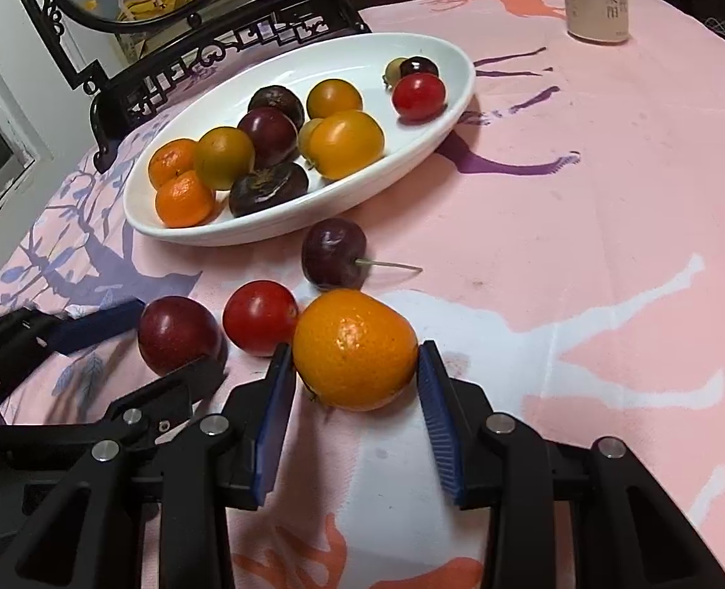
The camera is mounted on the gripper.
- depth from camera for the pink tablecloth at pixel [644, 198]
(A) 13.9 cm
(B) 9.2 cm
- (A) 13.9 cm
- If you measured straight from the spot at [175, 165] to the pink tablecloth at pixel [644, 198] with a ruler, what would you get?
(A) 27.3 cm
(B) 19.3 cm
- (A) 27.3 cm
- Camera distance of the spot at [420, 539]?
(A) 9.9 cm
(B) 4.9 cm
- (A) 9.9 cm
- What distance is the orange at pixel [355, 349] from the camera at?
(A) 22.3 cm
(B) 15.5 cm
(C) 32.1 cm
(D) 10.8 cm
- (D) 10.8 cm
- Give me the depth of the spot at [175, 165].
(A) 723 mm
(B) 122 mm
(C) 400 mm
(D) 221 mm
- (D) 221 mm
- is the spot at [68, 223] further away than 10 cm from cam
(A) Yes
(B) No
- (A) Yes
